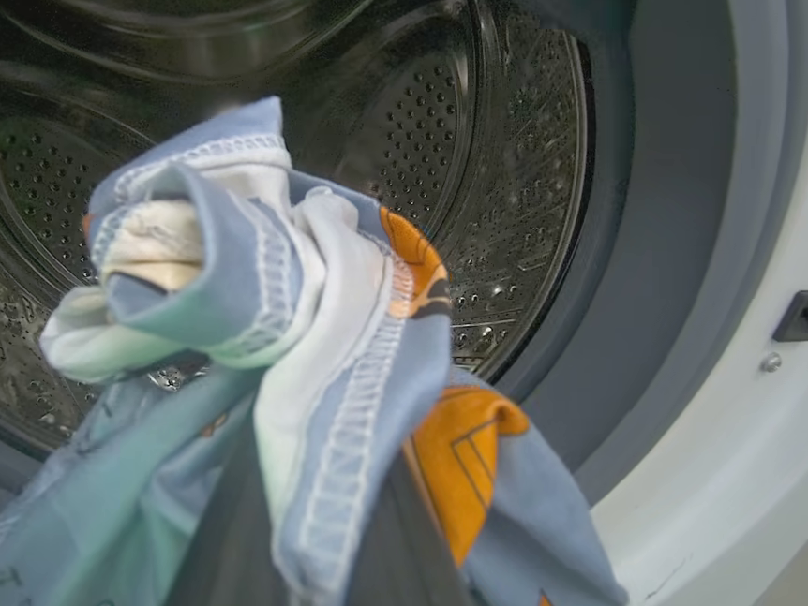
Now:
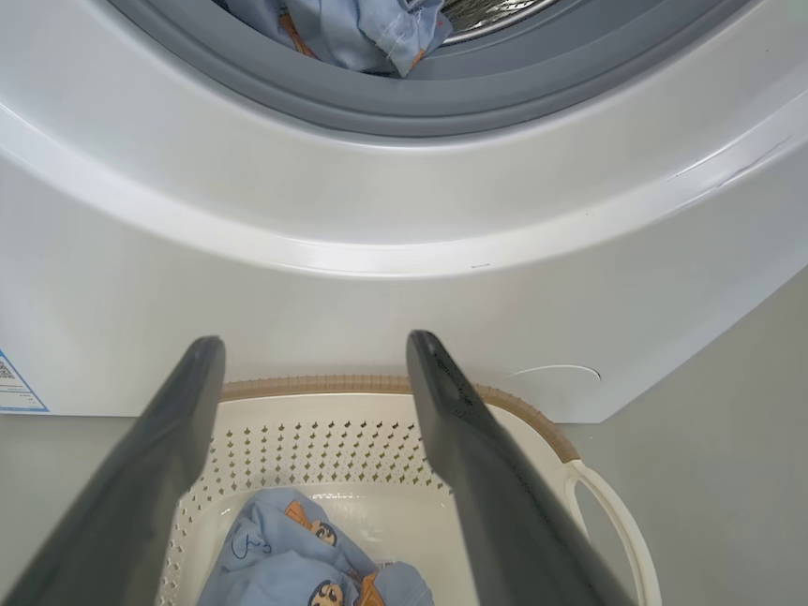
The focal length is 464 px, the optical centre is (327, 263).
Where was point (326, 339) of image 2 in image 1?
out of view
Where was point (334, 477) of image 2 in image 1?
out of view
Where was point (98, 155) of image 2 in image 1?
out of view
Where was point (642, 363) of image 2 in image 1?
out of view
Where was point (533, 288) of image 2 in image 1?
out of view
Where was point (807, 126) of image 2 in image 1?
[705, 555]
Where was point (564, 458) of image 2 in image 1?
out of view
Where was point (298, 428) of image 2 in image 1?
out of view
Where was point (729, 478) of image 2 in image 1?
out of view
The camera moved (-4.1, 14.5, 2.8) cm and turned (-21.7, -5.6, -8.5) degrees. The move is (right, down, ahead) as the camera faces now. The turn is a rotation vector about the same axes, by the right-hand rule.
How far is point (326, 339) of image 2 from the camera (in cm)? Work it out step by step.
In image 1: out of view, so can't triangulate
Depth by eye ~ 30.8 cm
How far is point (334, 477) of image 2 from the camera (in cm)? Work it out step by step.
In image 1: out of view, so can't triangulate
Depth by eye ~ 39.0 cm
